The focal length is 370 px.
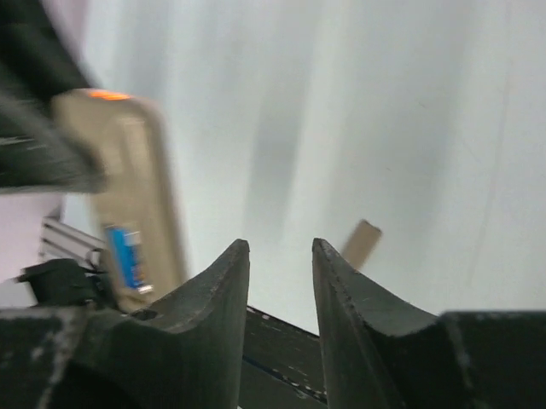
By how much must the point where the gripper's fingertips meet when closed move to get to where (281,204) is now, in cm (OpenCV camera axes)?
(0.7, -1.8, 26.0)

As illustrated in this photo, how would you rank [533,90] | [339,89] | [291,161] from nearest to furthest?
[533,90]
[339,89]
[291,161]

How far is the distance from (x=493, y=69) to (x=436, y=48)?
0.05 metres

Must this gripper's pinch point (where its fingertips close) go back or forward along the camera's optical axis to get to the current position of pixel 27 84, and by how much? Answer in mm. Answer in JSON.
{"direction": "forward", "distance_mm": 20}

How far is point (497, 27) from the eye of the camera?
29.3 cm

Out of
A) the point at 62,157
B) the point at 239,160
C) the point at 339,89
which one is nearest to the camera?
the point at 62,157

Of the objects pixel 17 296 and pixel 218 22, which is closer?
pixel 17 296

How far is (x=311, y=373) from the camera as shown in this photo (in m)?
0.38

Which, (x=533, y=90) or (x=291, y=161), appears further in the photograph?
(x=291, y=161)

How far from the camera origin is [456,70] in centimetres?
31.0

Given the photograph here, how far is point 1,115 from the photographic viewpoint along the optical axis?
153 millimetres

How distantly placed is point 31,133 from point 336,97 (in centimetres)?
29.0

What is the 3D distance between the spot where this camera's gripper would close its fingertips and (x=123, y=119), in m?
0.08

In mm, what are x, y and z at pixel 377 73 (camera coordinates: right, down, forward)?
(101, -126, 350)

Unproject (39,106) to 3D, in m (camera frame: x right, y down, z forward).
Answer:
(-0.094, -0.039, 0.149)

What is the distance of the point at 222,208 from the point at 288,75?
0.18 m

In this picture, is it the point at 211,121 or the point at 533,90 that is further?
the point at 211,121

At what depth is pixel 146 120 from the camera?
0.460 ft

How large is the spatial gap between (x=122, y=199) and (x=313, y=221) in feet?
0.83

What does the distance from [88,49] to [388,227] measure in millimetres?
606

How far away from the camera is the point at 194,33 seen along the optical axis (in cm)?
49.6

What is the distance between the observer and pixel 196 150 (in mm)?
488

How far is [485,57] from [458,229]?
14.5cm

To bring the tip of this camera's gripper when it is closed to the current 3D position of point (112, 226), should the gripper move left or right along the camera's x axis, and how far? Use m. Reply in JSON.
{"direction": "left", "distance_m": 0.077}

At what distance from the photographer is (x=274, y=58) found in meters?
0.42

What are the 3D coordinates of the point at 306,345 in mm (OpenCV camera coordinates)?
(36, 150, 387)

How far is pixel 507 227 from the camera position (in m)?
0.29
